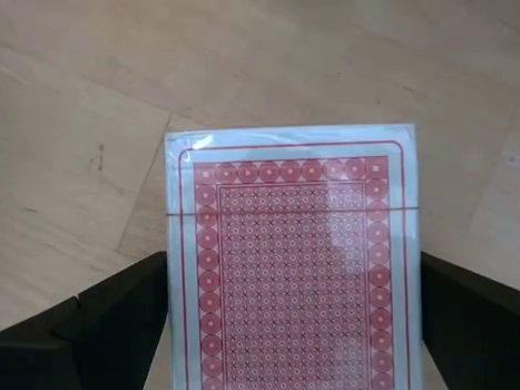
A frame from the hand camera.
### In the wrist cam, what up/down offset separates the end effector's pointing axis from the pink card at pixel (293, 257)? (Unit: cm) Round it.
1 cm up

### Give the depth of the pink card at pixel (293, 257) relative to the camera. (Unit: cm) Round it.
9 cm

